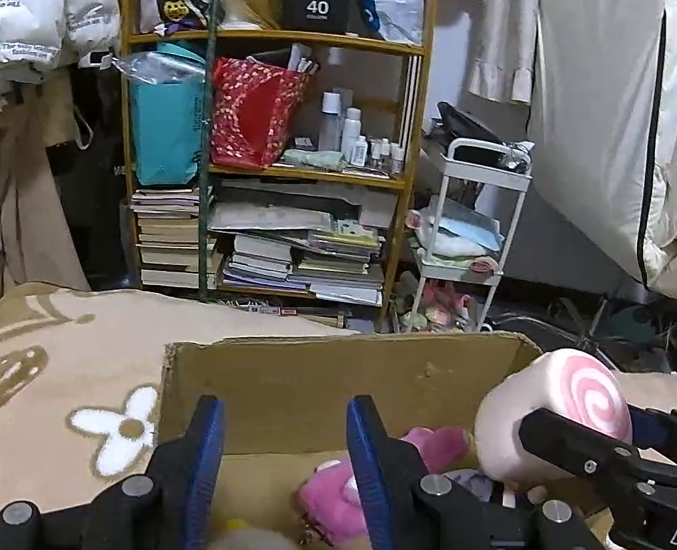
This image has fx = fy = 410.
Question: What distance is the white trolley @ 464,239 from the camera at?
(1) 173.6 cm
(2) 88.9 cm
(3) 45.5 cm
(4) 339.1 cm
Answer: 2

Question: Estimate depth: the point at 198,201.
(1) 45.6 cm
(2) 90.9 cm
Answer: 2

Question: Let me know the depth of the point at 538,146.
(1) 92.7 cm
(2) 808.6 cm
(3) 392.8 cm
(4) 190.8 cm
Answer: 1

Question: Estimate the distance between the camera and the open cardboard box @ 325,380.
(1) 25.1 cm
(2) 15.1 cm
Answer: 1

